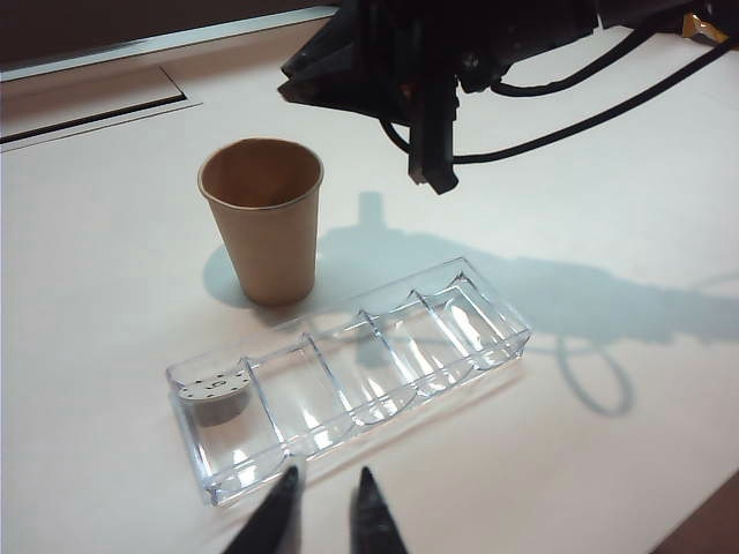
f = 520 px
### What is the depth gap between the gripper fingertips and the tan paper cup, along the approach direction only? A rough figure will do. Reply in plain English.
Approximately 28 cm.

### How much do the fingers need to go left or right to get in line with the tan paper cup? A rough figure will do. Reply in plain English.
7 cm left, approximately.

